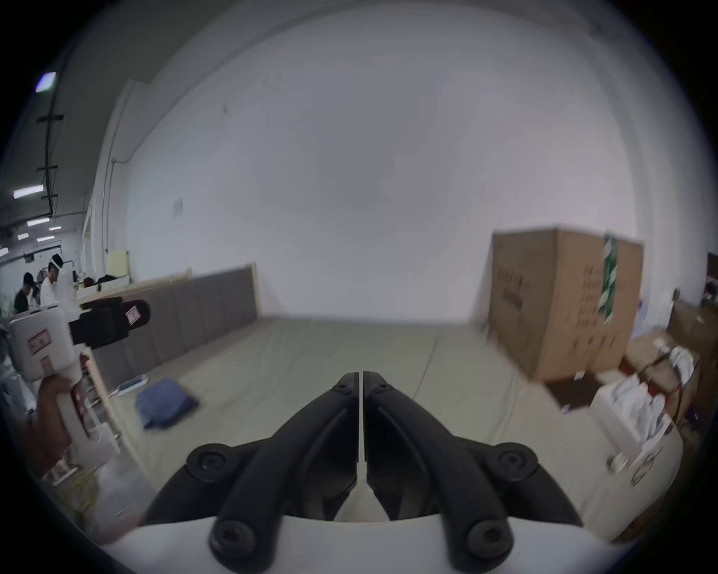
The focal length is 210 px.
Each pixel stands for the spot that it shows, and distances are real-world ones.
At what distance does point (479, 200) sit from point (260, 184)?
4.572 feet

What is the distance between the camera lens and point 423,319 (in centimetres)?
118.2

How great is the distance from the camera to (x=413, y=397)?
1.869ft

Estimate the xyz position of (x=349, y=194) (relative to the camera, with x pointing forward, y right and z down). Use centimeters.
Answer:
(114.3, -5.2, -53.4)

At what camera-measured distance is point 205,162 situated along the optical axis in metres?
1.369

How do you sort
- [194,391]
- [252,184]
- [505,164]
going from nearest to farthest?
[194,391], [505,164], [252,184]

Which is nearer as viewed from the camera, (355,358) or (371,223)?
(355,358)

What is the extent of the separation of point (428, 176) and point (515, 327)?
0.863 meters

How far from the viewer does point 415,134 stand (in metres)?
0.968

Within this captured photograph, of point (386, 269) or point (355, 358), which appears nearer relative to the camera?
point (355, 358)

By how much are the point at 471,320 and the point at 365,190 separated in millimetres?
959

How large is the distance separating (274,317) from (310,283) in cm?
36.6

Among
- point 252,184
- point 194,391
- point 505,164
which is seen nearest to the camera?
point 194,391

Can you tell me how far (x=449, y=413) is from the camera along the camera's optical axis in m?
0.481

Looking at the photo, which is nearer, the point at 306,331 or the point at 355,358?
the point at 355,358

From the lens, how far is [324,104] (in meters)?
1.040

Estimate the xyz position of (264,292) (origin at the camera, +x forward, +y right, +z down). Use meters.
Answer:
(1.426, -0.672, 0.037)

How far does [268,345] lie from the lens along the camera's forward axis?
37.18 inches

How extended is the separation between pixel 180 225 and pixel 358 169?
1.861 meters

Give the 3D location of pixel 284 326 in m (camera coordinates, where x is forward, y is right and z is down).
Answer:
(1.190, -0.437, 0.233)

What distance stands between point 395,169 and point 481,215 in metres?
0.532

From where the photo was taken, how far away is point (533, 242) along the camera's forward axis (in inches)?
22.40

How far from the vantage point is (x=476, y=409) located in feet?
1.546
